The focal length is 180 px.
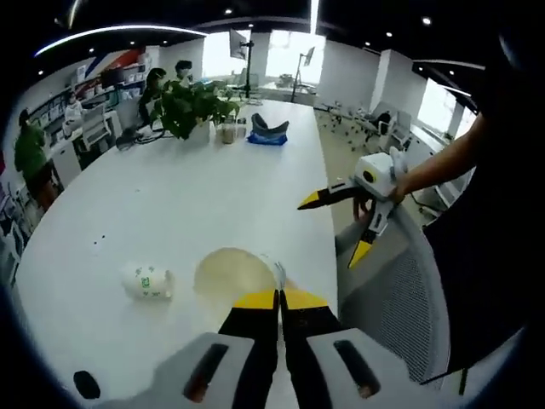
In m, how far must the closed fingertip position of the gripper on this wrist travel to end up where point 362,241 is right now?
0.200

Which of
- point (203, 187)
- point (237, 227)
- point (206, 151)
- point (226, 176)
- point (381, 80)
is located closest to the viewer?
point (237, 227)

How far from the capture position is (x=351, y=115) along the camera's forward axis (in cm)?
354.0

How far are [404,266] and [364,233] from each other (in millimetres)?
102

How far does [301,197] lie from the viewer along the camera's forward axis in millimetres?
521

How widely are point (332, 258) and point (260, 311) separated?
1.077 ft

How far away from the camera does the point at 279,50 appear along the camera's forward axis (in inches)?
145.75

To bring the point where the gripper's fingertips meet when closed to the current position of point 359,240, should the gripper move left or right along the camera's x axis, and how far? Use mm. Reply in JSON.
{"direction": "right", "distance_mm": 138}

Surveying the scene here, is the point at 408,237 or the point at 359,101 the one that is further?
the point at 359,101

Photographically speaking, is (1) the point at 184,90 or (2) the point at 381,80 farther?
(2) the point at 381,80

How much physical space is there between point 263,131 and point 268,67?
4.792 m

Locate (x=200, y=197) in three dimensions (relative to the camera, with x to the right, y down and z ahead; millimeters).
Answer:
(-212, -19, 473)

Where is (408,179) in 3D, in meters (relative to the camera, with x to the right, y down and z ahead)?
(0.268, -0.050, 0.293)

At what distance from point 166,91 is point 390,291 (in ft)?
2.990

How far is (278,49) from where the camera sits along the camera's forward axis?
369.0 cm

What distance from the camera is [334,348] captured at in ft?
0.151

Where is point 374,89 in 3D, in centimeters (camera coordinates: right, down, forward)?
(268.4, -315.8, 367.0)

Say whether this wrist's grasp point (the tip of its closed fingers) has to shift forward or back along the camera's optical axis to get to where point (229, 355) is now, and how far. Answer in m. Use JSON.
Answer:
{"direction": "back", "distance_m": 0.080}

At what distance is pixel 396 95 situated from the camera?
3249 mm

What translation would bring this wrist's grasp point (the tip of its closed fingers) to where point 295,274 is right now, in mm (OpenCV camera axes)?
(39, 89, 213)

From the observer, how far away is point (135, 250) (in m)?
0.313

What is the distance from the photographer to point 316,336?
0.054 m

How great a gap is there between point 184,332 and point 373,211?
393mm

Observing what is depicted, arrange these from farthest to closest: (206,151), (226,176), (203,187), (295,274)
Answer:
(206,151)
(226,176)
(203,187)
(295,274)

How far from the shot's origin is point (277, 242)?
15.47 inches

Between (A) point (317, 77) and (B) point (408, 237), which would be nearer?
(B) point (408, 237)

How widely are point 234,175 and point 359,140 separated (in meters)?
3.663
